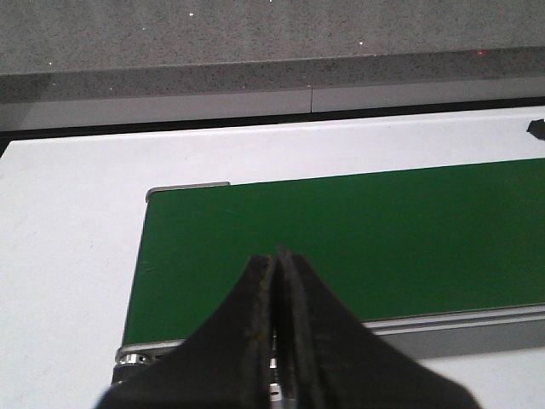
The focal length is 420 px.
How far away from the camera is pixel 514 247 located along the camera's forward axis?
335 millimetres

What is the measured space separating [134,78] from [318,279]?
48.6cm

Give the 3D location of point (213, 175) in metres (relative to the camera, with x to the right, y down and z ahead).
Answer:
(-0.073, -0.012, 0.510)

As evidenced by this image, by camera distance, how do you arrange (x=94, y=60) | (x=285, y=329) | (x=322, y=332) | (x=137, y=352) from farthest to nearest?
(x=94, y=60) > (x=137, y=352) > (x=285, y=329) > (x=322, y=332)

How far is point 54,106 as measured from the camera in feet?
1.793

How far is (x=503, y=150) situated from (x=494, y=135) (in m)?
0.028

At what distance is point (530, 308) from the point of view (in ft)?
0.979

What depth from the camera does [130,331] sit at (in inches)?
11.72

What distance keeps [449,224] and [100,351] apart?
314 mm

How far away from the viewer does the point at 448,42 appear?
20.87 inches

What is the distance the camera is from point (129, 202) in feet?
1.577

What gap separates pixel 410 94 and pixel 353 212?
0.277 m

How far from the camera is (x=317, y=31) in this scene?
0.568 meters

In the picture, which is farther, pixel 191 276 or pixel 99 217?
pixel 99 217

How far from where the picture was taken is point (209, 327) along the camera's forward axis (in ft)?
0.250

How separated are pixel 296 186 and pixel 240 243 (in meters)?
0.082

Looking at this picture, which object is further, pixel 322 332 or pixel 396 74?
pixel 396 74

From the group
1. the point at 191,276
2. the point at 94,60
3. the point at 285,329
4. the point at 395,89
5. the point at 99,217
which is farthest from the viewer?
the point at 395,89

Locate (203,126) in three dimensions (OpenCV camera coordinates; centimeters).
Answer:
(-9.7, -8.3, 58.4)

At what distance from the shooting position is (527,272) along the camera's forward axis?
0.319 metres

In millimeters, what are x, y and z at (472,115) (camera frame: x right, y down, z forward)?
(273, -96, 578)

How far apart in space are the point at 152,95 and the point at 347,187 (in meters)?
0.297
